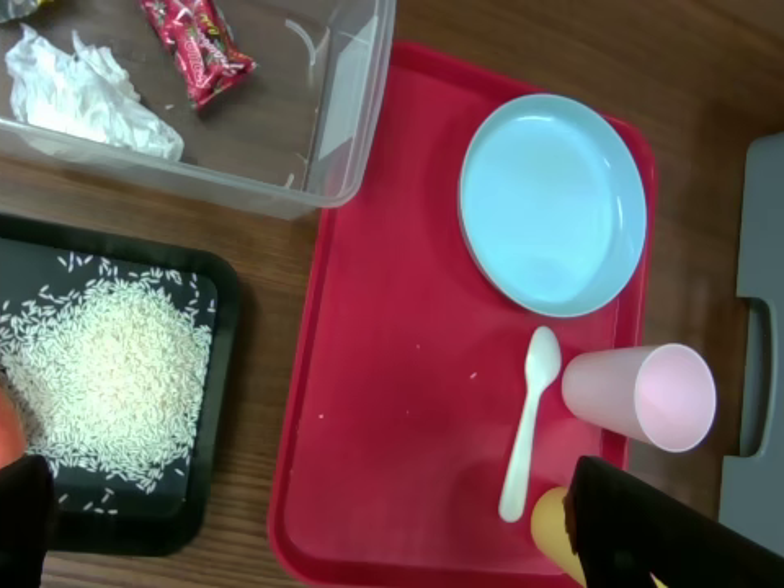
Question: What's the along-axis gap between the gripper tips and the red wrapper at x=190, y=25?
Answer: 32.2 centimeters

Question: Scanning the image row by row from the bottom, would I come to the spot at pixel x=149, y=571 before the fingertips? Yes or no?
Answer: yes

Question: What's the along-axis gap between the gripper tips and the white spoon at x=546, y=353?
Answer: 30.1 centimeters

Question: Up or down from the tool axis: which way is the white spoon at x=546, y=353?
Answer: down

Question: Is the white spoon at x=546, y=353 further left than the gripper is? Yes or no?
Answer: no

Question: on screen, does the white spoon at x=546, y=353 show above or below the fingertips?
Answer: above

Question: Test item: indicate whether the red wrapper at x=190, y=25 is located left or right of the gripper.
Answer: left

